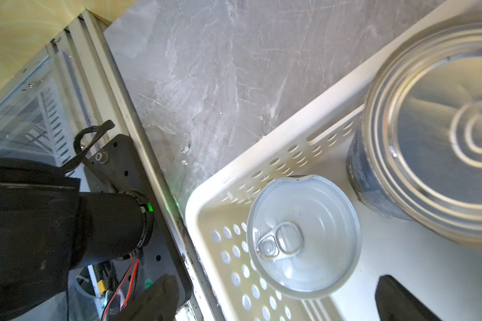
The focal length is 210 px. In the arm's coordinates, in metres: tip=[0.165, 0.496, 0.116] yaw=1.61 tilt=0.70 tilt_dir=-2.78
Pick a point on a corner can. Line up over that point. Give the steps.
Corner can: at (303, 236)
Going straight down, the gripper lands at: (291, 262)
Error right in the image ≈ 0.009 m
Error up in the image ≈ 0.016 m
Image right, in the arm's axes = (cos(yaw), sin(yaw)) = (cos(1.61), sin(1.61)) = (-0.039, 0.999)
Image up, in the arm's axes = (-sin(yaw), cos(yaw)) = (-0.999, -0.039)
Move = error right × image right + error up × image up = 0.009 × (-0.039, 0.999) + 0.016 × (-0.999, -0.039) = (-0.016, 0.008) m
Goal = tip + move = (0.165, 0.496) + (-0.016, 0.008) = (0.149, 0.504) m
Length of the move = √((-0.016)² + 0.008²) = 0.018 m
Lined up already (within 0.02 m)? 0.018 < 0.02, so yes
